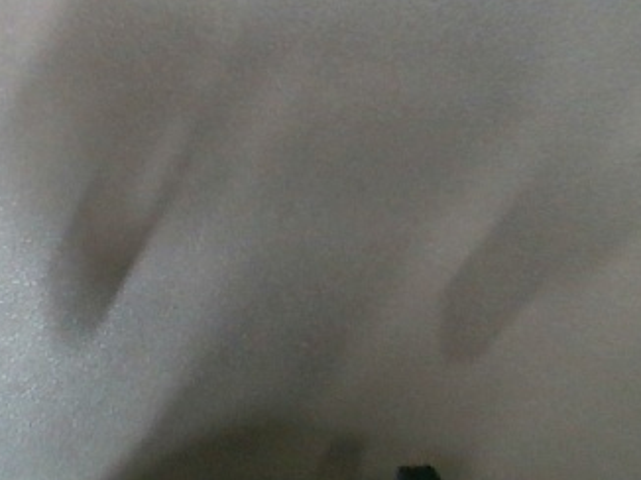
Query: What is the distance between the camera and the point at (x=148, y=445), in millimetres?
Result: 189 mm.
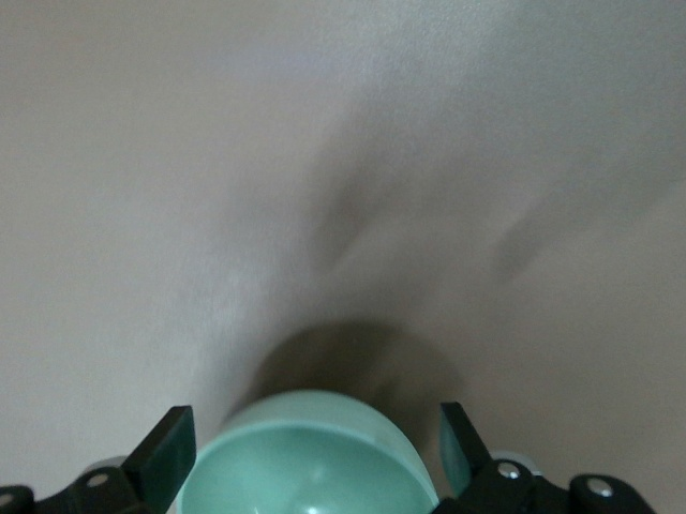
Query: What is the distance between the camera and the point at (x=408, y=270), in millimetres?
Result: 214 mm.
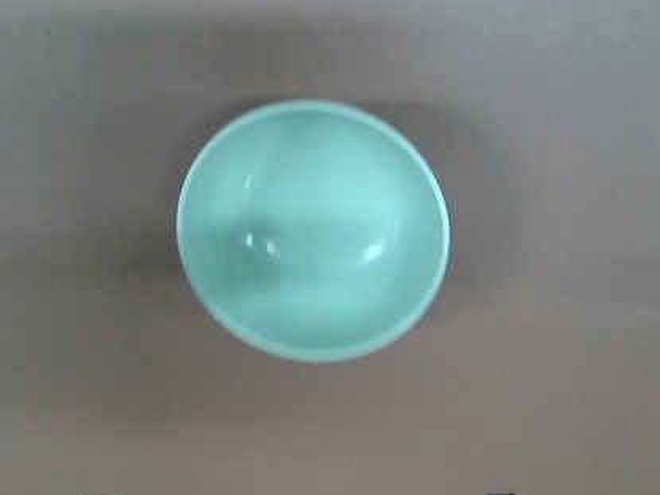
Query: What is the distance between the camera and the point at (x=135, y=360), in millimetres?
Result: 407 mm.
